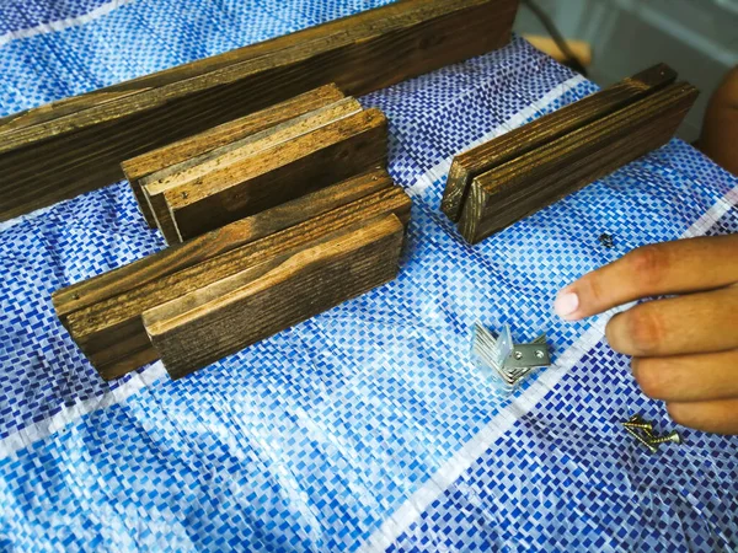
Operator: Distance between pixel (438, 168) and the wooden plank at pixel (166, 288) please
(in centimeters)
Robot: 24.3
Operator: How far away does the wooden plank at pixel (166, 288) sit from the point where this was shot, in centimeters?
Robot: 44.6
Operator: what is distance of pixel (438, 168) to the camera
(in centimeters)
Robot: 58.2
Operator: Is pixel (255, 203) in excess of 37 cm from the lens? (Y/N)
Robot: Y.
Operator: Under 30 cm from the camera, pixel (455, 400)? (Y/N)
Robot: N.
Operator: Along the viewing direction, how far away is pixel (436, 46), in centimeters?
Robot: 63.3
